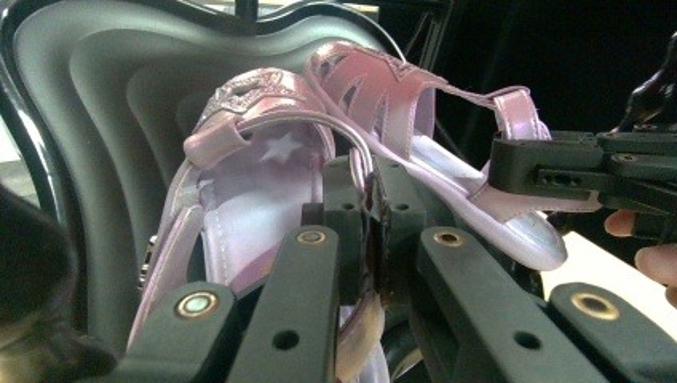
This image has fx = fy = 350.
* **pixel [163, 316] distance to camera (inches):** 2.3
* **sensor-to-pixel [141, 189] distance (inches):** 6.6
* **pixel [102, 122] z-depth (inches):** 7.0
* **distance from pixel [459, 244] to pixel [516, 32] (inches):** 55.5
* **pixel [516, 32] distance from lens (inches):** 47.8
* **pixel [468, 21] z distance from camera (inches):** 53.1
